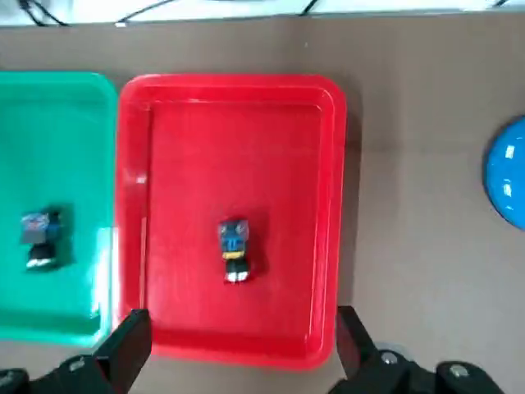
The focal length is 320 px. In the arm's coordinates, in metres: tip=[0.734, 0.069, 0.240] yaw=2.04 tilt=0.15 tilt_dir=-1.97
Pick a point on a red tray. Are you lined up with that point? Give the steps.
Red tray: at (216, 148)
Where the gripper would land: (276, 243)
Gap right in the picture ~ -0.073 m
Gap up in the picture ~ 0.118 m
Picture right, in the arm's axes = (cos(yaw), sin(yaw)) = (cos(2.04), sin(2.04)) = (-0.452, 0.892)
Picture up, in the arm's axes = (-sin(yaw), cos(yaw)) = (-0.892, -0.452)
Move = gap right * picture right + gap up * picture up = -0.073 * (-0.452, 0.892) + 0.118 * (-0.892, -0.452) = (-0.072, -0.118) m
Goal = tip + move = (0.734, 0.069) + (-0.072, -0.118) = (0.662, -0.049) m
Length of the move = sqrt((-0.072)**2 + (-0.118)**2) = 0.138 m
Lined up (within 0.02 m)? 0.138 >= 0.02, so no
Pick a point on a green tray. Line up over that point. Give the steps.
Green tray: at (57, 115)
Where the gripper would land: (276, 243)
Gap right in the picture ~ -0.283 m
Gap up in the picture ~ 0.166 m
Picture right, in the arm's axes = (cos(yaw), sin(yaw)) = (cos(2.04), sin(2.04)) = (-0.452, 0.892)
Picture up, in the arm's axes = (-sin(yaw), cos(yaw)) = (-0.892, -0.452)
Move = gap right * picture right + gap up * picture up = -0.283 * (-0.452, 0.892) + 0.166 * (-0.892, -0.452) = (-0.020, -0.327) m
Goal = tip + move = (0.734, 0.069) + (-0.020, -0.327) = (0.714, -0.258) m
Length of the move = sqrt((-0.020)**2 + (-0.327)**2) = 0.328 m
Already lined up (within 0.02 m)? 0.328 >= 0.02, so no
